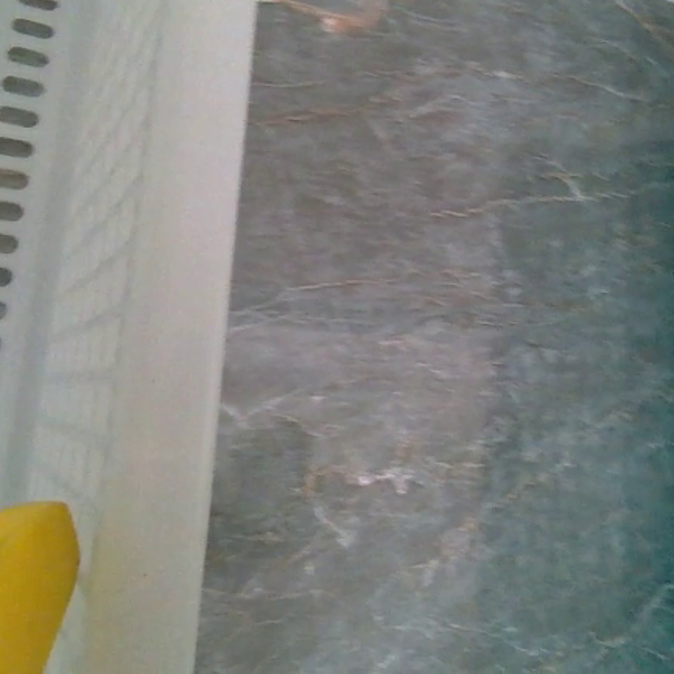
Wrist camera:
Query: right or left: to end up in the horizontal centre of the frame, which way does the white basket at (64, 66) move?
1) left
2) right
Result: 2
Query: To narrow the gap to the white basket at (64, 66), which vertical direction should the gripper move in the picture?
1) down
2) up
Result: 2
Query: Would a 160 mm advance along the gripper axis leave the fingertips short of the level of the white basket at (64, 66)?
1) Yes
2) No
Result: 2
